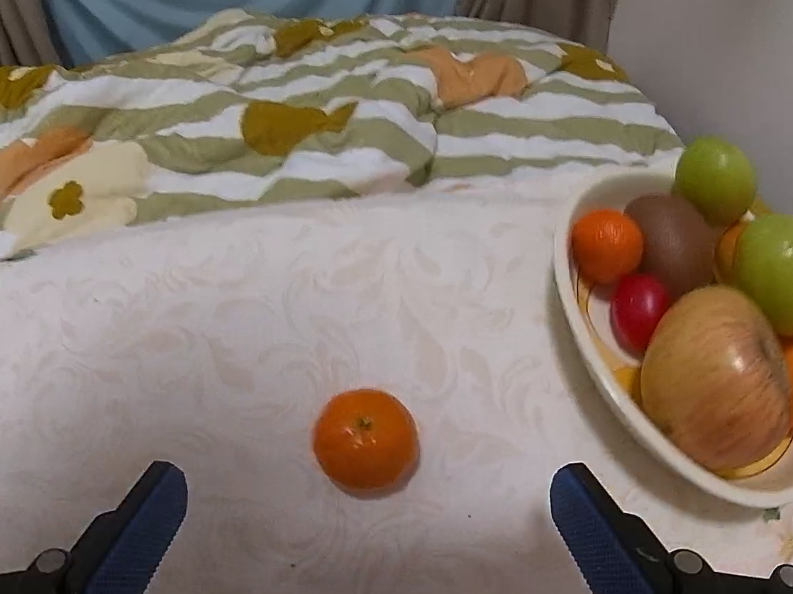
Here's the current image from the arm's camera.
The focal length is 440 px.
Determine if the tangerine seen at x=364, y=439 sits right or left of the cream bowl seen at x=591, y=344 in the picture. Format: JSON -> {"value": "left"}
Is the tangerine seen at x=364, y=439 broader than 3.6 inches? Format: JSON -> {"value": false}
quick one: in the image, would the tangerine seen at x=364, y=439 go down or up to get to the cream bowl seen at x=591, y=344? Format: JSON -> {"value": "up"}
